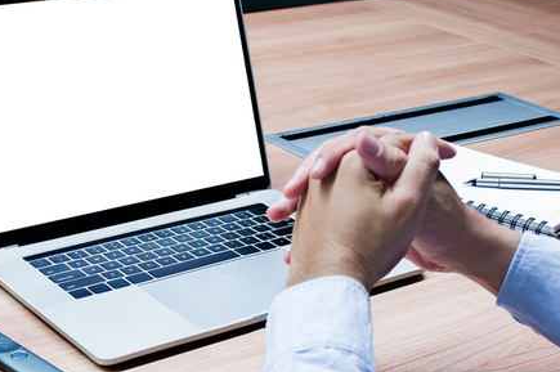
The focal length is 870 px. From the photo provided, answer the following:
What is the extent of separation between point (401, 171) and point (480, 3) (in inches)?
70.6

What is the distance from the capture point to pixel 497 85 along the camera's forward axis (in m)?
1.78

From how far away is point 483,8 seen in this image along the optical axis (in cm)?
243

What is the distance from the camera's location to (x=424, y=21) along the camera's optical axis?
88.5 inches

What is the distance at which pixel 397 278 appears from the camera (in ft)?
3.26

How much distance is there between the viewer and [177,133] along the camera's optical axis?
1.09 m

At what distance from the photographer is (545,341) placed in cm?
92

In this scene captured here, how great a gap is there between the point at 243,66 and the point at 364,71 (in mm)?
692

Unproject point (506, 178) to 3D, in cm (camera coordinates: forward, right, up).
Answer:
(119, 30, 1)

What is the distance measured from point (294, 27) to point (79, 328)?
1.39 meters

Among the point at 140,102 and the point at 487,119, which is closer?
the point at 140,102

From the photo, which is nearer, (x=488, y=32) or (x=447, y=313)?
(x=447, y=313)

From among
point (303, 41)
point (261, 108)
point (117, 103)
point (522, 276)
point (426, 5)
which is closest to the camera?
point (522, 276)

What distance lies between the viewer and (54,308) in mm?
872

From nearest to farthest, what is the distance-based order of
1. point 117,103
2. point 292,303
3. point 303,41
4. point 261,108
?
point 292,303 < point 117,103 < point 261,108 < point 303,41

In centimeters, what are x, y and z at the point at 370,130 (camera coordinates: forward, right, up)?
(93, 9, 6)

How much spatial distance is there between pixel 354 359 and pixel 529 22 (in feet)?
5.99

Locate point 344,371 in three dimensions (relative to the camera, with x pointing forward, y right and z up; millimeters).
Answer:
(657, 48, -140)

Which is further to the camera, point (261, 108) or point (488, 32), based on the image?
point (488, 32)

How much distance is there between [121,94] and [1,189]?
195mm

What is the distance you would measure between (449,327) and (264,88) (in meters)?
0.86

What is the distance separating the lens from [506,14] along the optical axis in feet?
7.74

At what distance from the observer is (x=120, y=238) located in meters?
1.02
